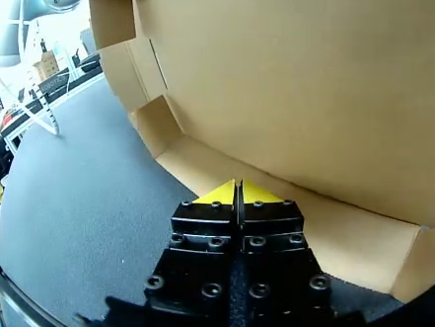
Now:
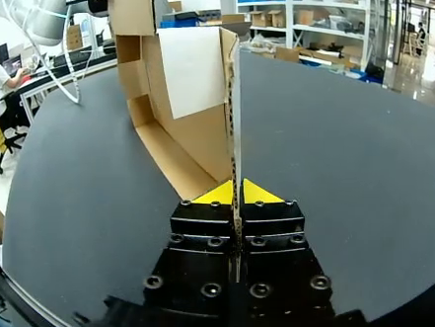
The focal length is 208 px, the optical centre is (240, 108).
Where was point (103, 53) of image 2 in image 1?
[82, 73]
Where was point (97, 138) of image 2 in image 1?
[94, 190]
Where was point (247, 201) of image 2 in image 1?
on the gripper
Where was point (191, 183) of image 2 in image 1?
[336, 241]
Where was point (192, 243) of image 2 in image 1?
on the gripper
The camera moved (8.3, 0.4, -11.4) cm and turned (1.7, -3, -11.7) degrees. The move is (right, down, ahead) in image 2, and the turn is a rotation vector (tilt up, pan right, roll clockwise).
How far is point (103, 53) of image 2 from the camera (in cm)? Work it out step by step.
Match in image 1: (82, 73)
Lens distortion: too large to triangulate
Depth by eye ≈ 113.4 cm
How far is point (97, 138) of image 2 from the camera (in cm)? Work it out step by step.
Match in image 1: (94, 190)
Lens distortion: too large to triangulate
Depth by eye ≈ 25.7 cm
